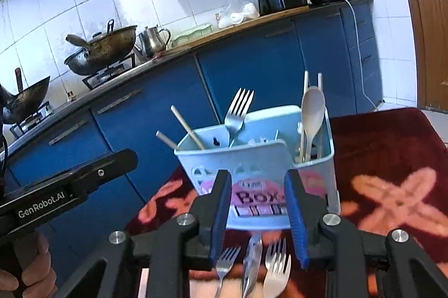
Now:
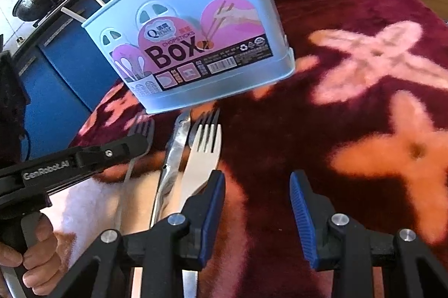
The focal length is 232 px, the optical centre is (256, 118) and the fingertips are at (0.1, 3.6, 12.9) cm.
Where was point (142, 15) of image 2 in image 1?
[239, 168]
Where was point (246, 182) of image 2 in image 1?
[307, 294]
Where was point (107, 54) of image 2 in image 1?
[195, 180]
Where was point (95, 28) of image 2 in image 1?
[189, 161]
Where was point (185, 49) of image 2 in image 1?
[267, 197]
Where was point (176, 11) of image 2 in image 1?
[269, 174]
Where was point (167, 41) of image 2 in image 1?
[256, 191]
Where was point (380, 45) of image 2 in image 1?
[403, 195]
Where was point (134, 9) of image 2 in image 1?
[233, 164]
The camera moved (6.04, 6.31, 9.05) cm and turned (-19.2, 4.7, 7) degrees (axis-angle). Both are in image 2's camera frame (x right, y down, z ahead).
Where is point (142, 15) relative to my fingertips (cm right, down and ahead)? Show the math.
In image 1: (239, 168)
Lens distortion: too large to triangulate
Depth by eye ≈ 16.9 cm
Right of the camera ≈ -9.8 cm
Down from the camera ≈ -8.9 cm
Offset = (right, down, depth) − fingertips = (-9.8, -8.9, 16.9) − (0.1, 3.6, 12.9) = (-9.9, -12.5, 4.0) cm
Between the fingers? no
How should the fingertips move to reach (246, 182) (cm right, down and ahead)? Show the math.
In image 1: (307, 294)
Lens distortion: too large to triangulate
Depth by eye ≈ 14.7 cm
Right of the camera = (x − centre x) × depth / focal length = (246 − 256) × 14.7 / 232 = -0.6 cm
Down from the camera = (y − centre y) × depth / focal length = (182 − 118) × 14.7 / 232 = 4.1 cm
Offset = (right, down, depth) − fingertips = (-0.6, 4.1, 14.7) − (0.1, 3.6, 12.9) = (-0.7, 0.5, 1.8) cm
Between the fingers? no
